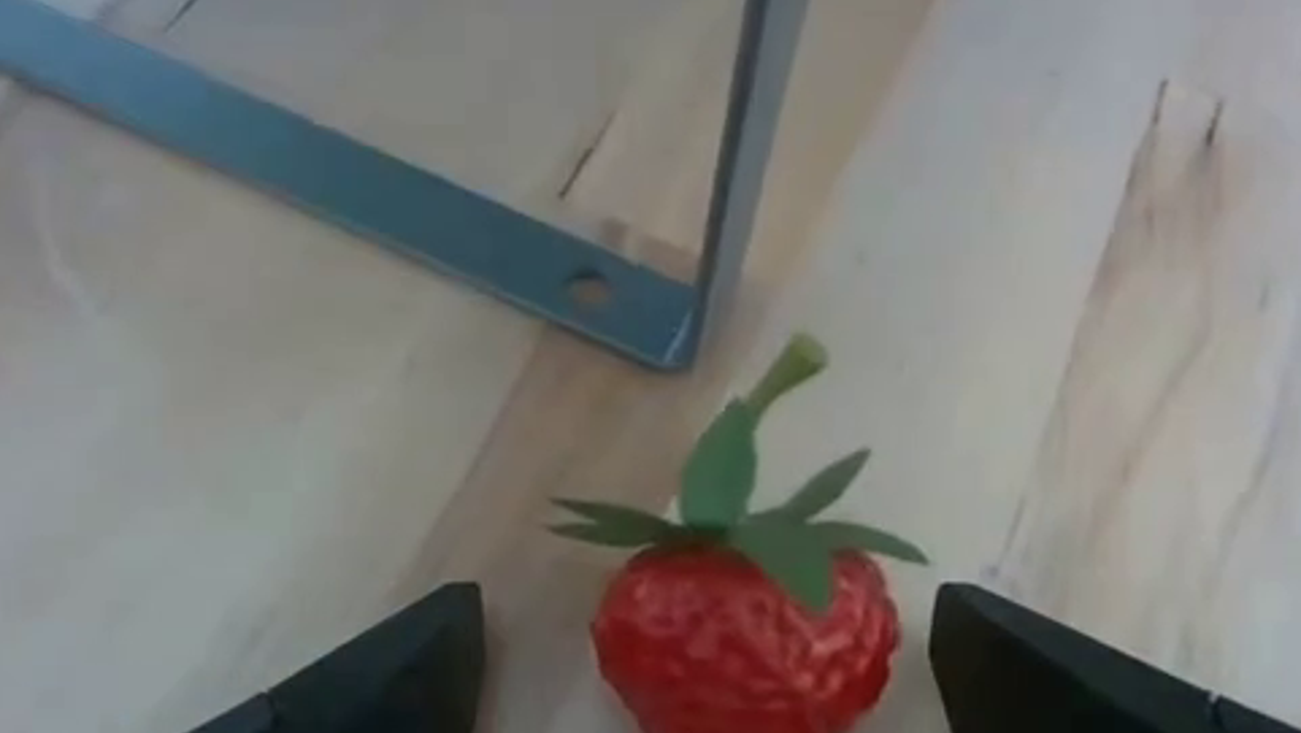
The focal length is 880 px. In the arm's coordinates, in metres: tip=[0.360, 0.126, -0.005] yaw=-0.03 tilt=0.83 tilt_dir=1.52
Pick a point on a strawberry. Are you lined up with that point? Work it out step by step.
Strawberry: pixel (742, 631)
Where the gripper would land if lowered vertically: (724, 621)
Gap right in the picture ~ 0.000 m
Gap up in the picture ~ -0.006 m
Picture right, in the arm's axes = (cos(yaw), sin(yaw)) = (cos(-0.03), sin(-0.03)) = (1.000, -0.030)
Picture up, in the arm's axes = (-sin(yaw), cos(yaw)) = (0.030, 1.000)
Move = gap right * picture right + gap up * picture up = 0.000 * (1.000, -0.030) + (-0.006) * (0.030, 1.000) = (0.000, -0.006) m
Goal = tip + move = (0.360, 0.126) + (0.000, -0.006) = (0.360, 0.120) m
Length of the move = sqrt(0.000**2 + (-0.006)**2) = 0.006 m
Lined up (within 0.02 m)? 0.006 < 0.02, so yes
